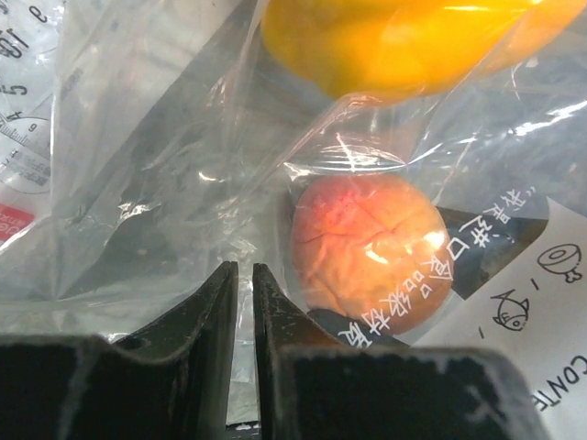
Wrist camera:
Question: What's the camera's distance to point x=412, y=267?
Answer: I'd estimate 5.4 inches.

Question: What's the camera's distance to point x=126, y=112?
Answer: I'd estimate 4.7 inches.

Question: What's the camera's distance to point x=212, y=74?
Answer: I'd estimate 5.1 inches.

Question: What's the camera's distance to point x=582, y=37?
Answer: I'd estimate 8.5 inches.

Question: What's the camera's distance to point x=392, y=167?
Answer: I'd estimate 7.5 inches.

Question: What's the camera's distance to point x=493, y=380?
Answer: I'd estimate 1.3 inches.

